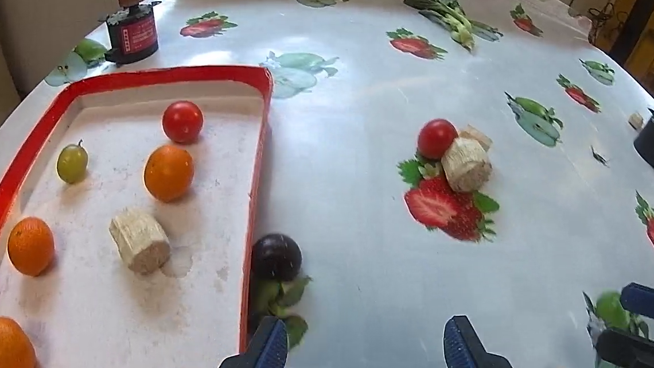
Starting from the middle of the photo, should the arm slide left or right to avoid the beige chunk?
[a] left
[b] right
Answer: b
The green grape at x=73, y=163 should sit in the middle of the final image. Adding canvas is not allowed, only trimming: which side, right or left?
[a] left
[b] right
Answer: b
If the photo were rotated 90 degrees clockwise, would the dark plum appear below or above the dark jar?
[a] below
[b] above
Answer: a
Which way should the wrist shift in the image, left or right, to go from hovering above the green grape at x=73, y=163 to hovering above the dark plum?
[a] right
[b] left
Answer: a
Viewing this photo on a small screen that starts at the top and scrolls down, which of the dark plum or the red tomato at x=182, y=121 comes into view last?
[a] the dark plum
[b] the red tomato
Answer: a
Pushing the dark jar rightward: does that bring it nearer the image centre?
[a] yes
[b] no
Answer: a
